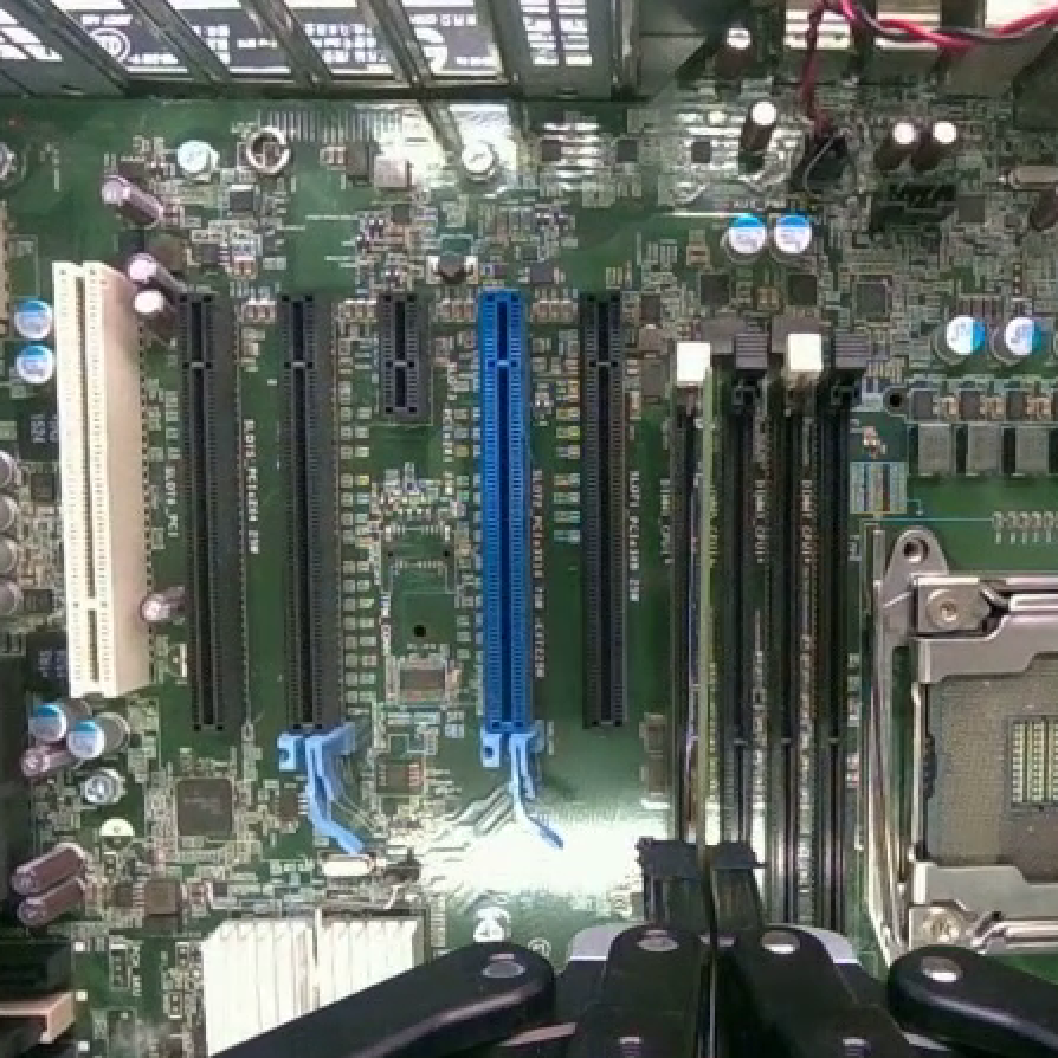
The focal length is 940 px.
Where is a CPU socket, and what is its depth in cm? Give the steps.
Location: (1044, 791)
Endpoints: (1047, 949), (1050, 575)
Span in the image = sqrt((1050 - 1047)^2 + (949 - 575)^2) = 374 px
True span ≈ 8.2 cm
Distance = focal length * true span / span in the image = 940 * 8.2 / 374 = 20.6 cm
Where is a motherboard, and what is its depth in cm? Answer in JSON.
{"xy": [529, 495], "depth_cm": 19.9}
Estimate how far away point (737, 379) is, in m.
0.190
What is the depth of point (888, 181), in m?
0.194
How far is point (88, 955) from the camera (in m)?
0.201
